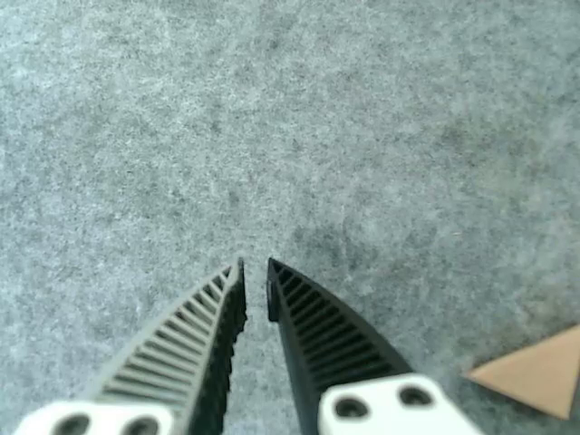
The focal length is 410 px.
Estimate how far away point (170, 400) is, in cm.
8.0
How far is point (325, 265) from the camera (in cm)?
15.7
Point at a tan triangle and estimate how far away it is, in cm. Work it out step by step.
Location: (535, 372)
Opposite edges: (522, 348), (549, 414)
Span in pixels = √((549 − 522)² + (414 − 348)²) = 71 px
Physical span ≈ 2.3 cm
Depth = focal length × physical span ÷ span in pixels = 410 × 2.3 ÷ 71 = 13.3 cm
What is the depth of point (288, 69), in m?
0.172
